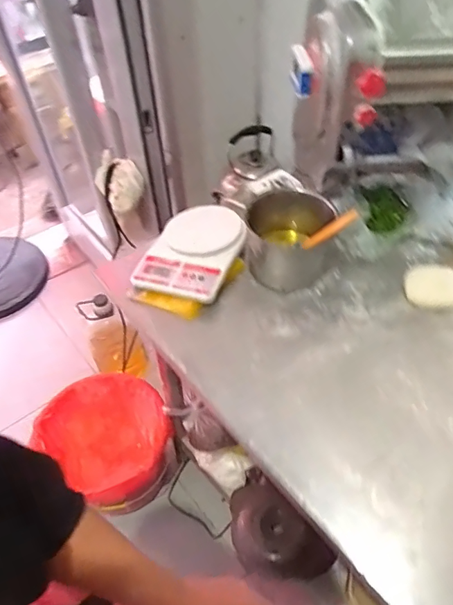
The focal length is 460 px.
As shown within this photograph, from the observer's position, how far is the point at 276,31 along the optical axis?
1.463m

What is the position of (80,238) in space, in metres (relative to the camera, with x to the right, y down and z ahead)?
(-0.616, -0.267, 2.030)

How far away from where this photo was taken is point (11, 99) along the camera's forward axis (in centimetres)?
251.5

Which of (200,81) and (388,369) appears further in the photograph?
(200,81)

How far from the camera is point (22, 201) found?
8.005ft

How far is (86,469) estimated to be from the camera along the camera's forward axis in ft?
3.958

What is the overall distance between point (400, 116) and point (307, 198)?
0.234 metres

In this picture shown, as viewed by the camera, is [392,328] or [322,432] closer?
[322,432]

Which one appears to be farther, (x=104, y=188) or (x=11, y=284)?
(x=11, y=284)

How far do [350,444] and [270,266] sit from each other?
1.039 feet

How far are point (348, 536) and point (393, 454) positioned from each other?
0.409 ft

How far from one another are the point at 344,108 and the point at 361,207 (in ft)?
0.701

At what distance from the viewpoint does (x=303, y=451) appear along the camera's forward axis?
2.022 ft

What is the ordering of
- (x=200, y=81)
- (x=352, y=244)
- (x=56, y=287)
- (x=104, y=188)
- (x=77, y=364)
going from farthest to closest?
1. (x=56, y=287)
2. (x=77, y=364)
3. (x=200, y=81)
4. (x=104, y=188)
5. (x=352, y=244)

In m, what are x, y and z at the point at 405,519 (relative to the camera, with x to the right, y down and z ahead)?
(0.224, 0.271, 0.550)

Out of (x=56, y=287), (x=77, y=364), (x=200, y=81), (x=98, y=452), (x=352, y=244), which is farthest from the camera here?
(x=56, y=287)

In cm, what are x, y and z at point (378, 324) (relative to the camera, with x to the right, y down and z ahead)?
(25.3, 3.7, 74.7)

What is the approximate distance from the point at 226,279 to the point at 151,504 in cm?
82.7

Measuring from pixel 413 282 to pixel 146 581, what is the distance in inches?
24.73

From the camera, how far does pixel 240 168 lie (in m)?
1.379

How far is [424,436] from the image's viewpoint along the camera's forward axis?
606 mm

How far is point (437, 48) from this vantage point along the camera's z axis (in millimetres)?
651

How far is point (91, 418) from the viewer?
1234 millimetres
